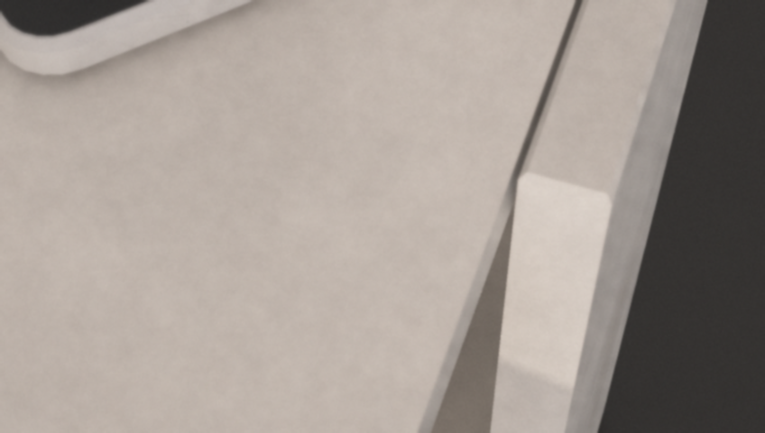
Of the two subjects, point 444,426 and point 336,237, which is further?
point 444,426

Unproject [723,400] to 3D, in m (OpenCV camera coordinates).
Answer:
(0.156, 0.084, 0.670)

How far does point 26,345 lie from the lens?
197mm

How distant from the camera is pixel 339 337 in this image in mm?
197

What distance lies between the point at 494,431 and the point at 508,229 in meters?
0.18

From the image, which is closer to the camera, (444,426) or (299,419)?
(299,419)

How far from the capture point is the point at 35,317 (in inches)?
7.85

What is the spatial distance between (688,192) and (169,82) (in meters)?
0.55

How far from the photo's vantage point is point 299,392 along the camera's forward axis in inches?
7.58

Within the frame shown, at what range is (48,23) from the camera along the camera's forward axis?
21.8 cm

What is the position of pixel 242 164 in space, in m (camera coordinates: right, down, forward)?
(-0.020, -0.008, 0.213)

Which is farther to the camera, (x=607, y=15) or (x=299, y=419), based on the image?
(x=607, y=15)

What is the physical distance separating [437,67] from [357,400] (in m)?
0.06

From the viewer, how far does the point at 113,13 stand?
0.22 meters

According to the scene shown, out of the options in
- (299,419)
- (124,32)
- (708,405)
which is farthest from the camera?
(708,405)

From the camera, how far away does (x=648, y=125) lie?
0.849ft

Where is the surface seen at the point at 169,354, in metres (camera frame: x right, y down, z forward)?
(-0.029, 0.019, 0.196)

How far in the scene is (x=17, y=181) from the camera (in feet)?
0.69

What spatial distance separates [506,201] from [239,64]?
0.05 meters

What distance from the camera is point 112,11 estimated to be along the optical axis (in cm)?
21.9

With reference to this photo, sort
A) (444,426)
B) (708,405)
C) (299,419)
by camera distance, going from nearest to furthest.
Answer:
(299,419), (444,426), (708,405)

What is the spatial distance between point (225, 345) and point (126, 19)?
5.5 cm

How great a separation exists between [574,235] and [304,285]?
44 millimetres
